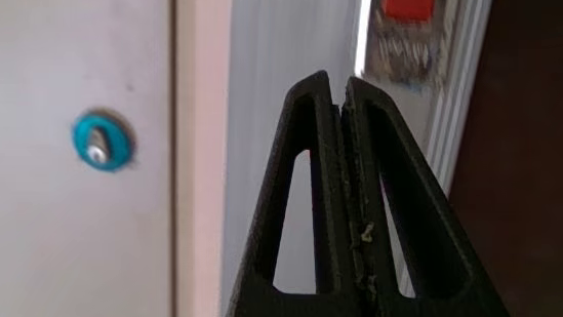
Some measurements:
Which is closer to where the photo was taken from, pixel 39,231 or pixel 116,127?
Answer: pixel 116,127
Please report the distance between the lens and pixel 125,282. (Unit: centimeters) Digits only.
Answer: 55.7
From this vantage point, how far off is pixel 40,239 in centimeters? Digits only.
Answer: 56.4
